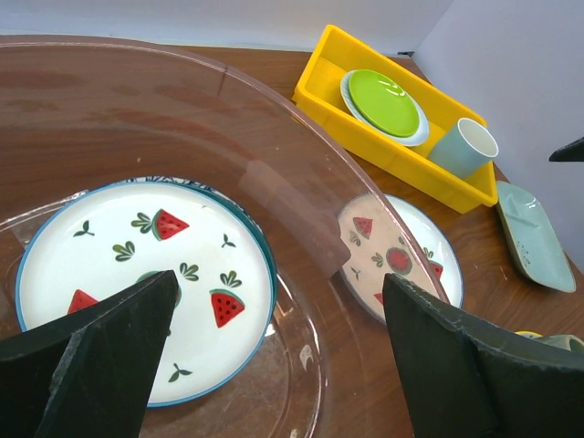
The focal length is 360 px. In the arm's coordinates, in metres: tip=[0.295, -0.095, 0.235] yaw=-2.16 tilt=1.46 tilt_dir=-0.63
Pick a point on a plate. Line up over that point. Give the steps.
Plate: pixel (126, 232)
Spot straight below the gripper: (202, 371)
Offset right in the picture ≈ -0.086 m
Offset up in the picture ≈ 0.114 m
Picture right, in the arm's axes = (cos(yaw), sin(yaw)) = (cos(-2.16), sin(-2.16)) = (-0.556, -0.831)
Picture up, in the arm's axes = (-sin(yaw), cos(yaw)) = (0.831, -0.556)
Move = offset right · picture right + offset up · picture up = -0.086 · (-0.556, -0.831) + 0.114 · (0.831, -0.556) = (0.143, 0.008) m
Goal = tip + move = (0.295, -0.095) + (0.143, 0.008) = (0.438, -0.087) m
Length of the move = √(0.143² + 0.008²) = 0.143 m
Lined up before moving (within 0.02 m)? 0.143 ≥ 0.02, so no
